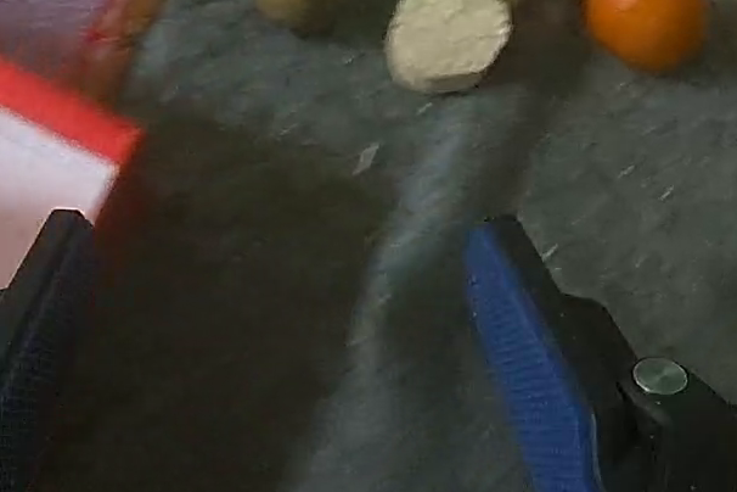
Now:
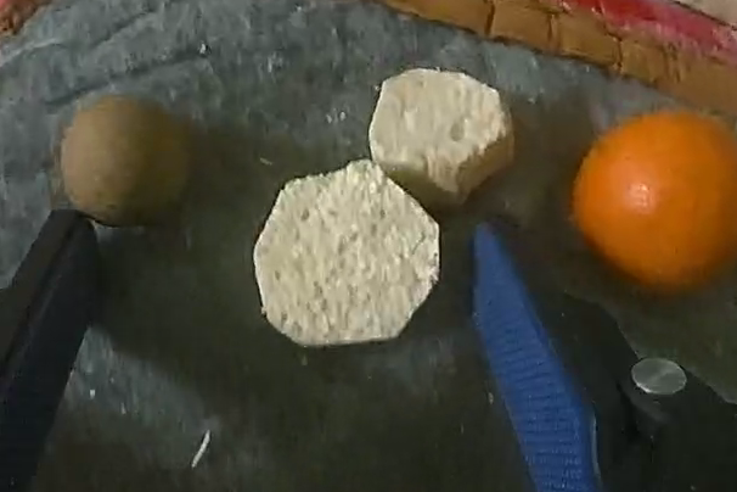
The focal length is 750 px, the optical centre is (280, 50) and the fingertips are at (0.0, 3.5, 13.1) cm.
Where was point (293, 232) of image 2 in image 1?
[417, 13]
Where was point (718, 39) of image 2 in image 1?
out of view
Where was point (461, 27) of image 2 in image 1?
out of view
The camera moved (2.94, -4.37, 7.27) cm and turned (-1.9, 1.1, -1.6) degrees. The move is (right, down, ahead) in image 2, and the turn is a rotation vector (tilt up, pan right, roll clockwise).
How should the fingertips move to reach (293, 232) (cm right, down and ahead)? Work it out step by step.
In image 1: (417, 13)
Lens distortion: small
With the camera's turn undone = (417, 13) rotated by (1.9, -1.1, 1.6) degrees = (404, -8)
Disparity in y = -8 - 232 = -240 px
Pixels from centre = -8 - 50 = -58 px
Depth = (focal length * move down - pixels from centre * move ahead) / disparity = (750 * (-4.37) - (-58) * 7.27) / (-240) = (-3277.5 - (-421.66)) / (-240) = -2855.84 / (-240) = 11.9 cm
Right of the camera = (x - centre x) * depth / focal length = (293 - 280) * 11.9 / 750 = 0.2 cm
Down from the camera = (y - centre y) * depth / focal length = (232 - 50) * 11.9 / 750 = 2.9 cm
From the fingertips = (right, down, depth) - fingertips = (0.2, 2.9, 11.9) - (0.0, 3.5, 13.1) = (0.2, -0.6, -1.2) cm
Would closing now pinch that exact spot? yes
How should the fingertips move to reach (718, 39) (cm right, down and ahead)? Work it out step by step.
In image 1: out of view, so can't triangulate
Depth by eye: about 16.1 cm
Right of the camera: about 10.7 cm
Down from the camera: about -0.3 cm
From the fingertips = (right, down, depth) - fingertips = (10.7, -0.3, 16.1) - (0.0, 3.5, 13.1) = (10.7, -3.8, 3.0) cm
Would closing now pinch that exact spot? no
